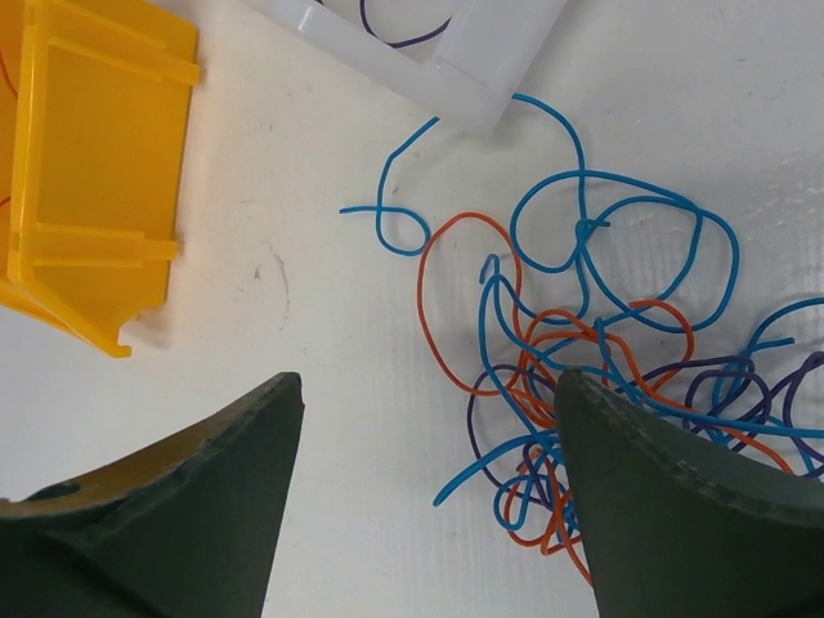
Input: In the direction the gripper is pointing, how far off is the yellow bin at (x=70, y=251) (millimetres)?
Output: roughly 93 mm
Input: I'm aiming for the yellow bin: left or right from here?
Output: left
